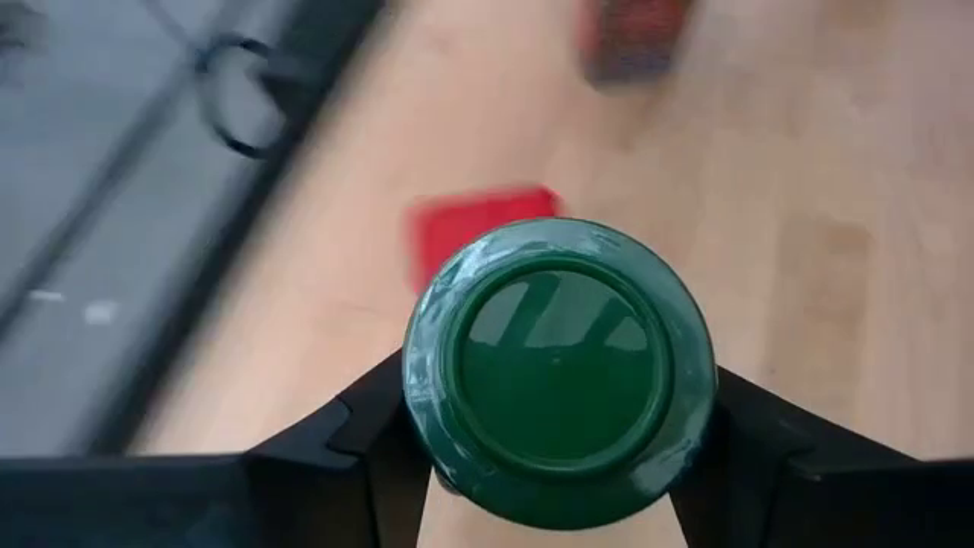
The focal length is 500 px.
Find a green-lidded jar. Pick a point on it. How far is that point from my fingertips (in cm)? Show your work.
Where the fingertips would meet: at (536, 365), depth ≈ 11.0 cm
Green-lidded jar: at (559, 372), depth ≈ 7.4 cm
Forward = object depth − fingertip depth = 7.4 − 11.0 = -3.6 cm
Right of the fingertips ≈ 0.0 cm
Down from the fingertips ≈ -0.5 cm
Total distance = √(forward² + right² + down²) = √((-3.6)² + 0.0² + (-0.5)²) = 3.6 cm
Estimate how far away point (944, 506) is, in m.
0.04
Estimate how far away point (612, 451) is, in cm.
7.0
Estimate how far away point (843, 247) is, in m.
0.28
